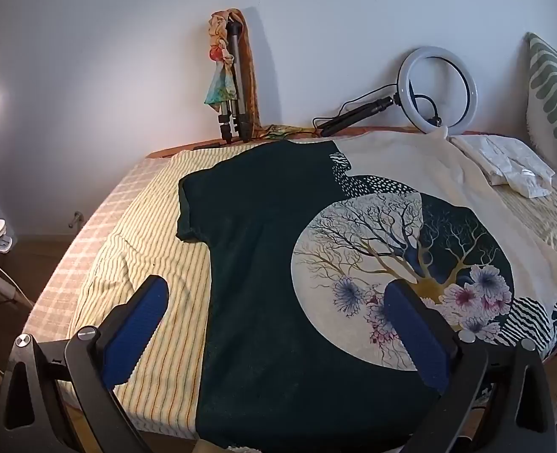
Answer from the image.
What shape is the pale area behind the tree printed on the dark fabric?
It is round, like a big full moon.

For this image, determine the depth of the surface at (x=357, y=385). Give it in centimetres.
17.3

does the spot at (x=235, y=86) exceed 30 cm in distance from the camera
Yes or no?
Yes

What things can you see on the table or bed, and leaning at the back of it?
Printed shirt, striped cloth, scarf, tripod, ring light, white packet, patterned cushion

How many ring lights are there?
Just one

